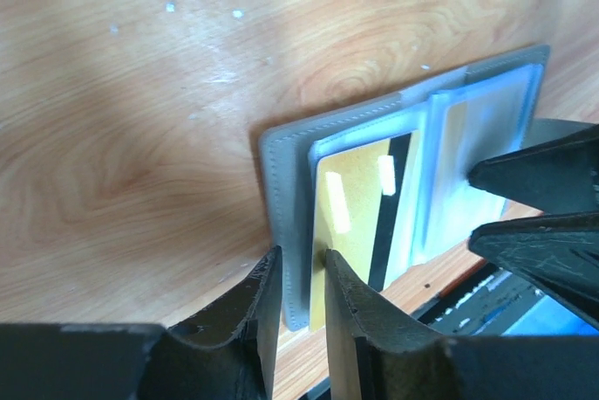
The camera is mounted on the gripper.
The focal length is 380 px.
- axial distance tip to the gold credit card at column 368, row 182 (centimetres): 2.6
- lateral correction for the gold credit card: right
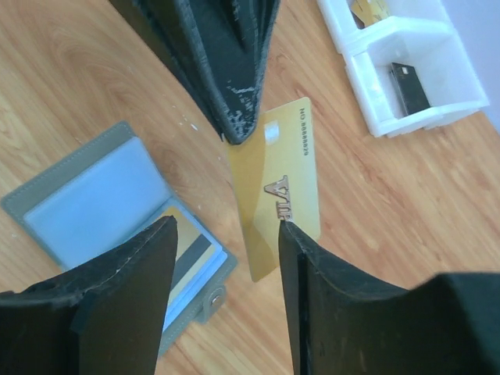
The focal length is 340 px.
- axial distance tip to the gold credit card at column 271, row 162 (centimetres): 2.9
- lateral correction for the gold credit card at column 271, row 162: right
